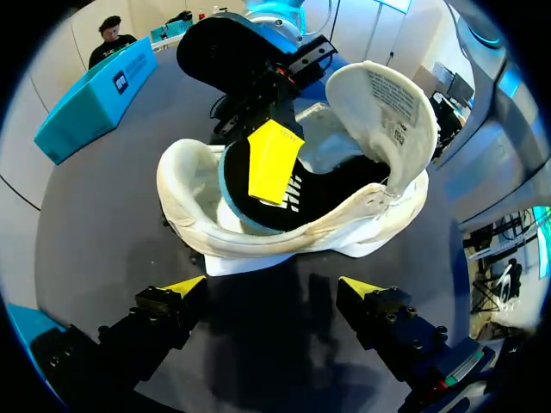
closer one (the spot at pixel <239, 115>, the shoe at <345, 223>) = the shoe at <345, 223>
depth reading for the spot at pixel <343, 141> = 132mm
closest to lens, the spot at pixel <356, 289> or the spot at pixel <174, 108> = the spot at pixel <356, 289>
